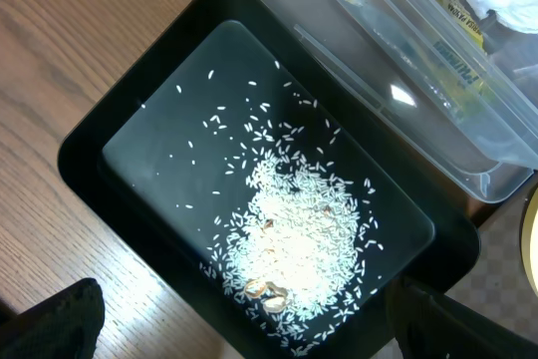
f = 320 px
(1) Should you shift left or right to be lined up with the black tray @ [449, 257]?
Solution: Right.
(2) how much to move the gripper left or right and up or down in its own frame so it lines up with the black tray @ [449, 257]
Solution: 16.1 cm right, 9.1 cm down.
